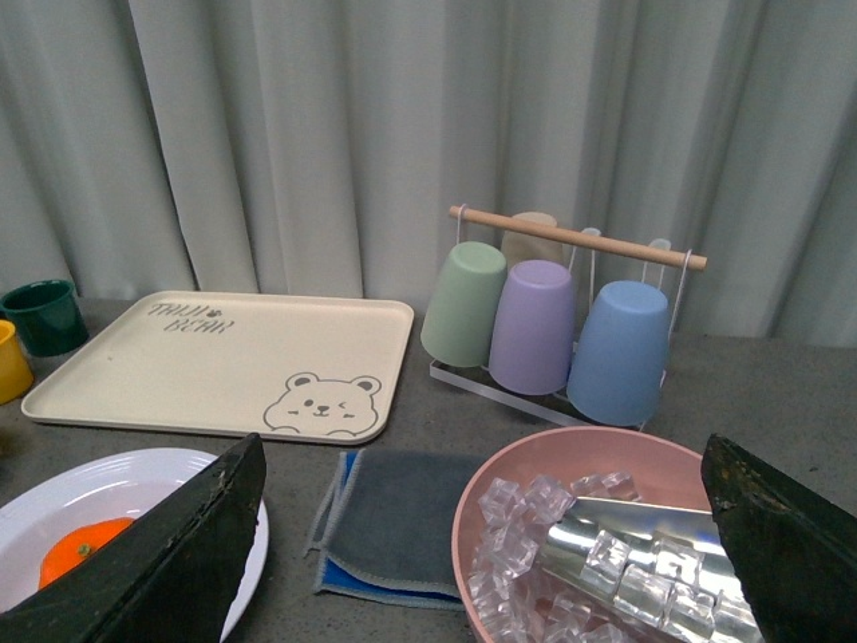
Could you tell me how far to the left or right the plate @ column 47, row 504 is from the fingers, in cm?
30.3 left
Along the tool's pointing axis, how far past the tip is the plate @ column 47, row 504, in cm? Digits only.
20.7
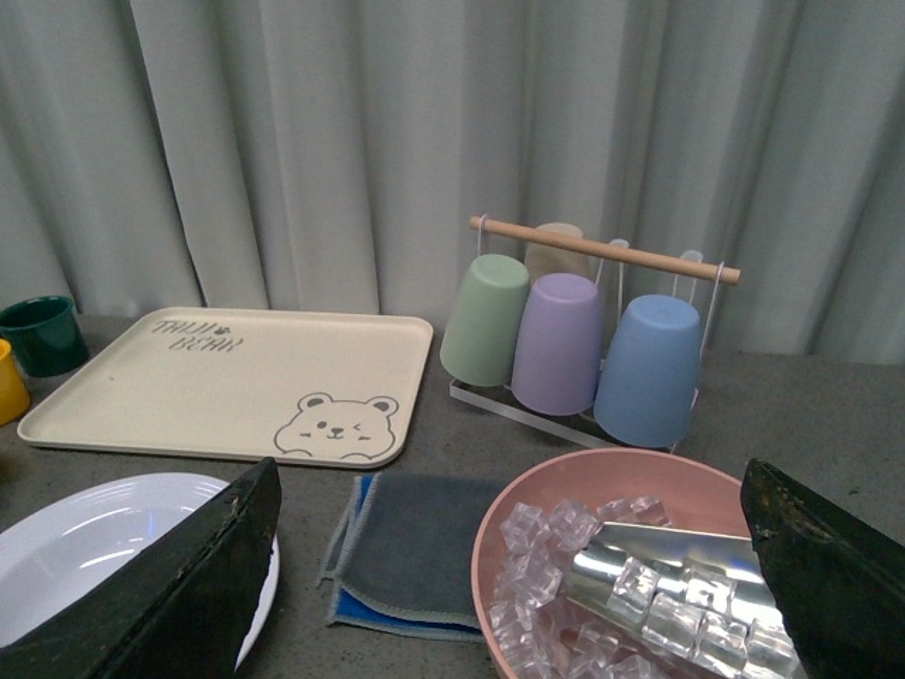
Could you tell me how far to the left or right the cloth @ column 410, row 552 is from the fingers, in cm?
4.0 left
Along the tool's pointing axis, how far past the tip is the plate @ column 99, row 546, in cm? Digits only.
20.9
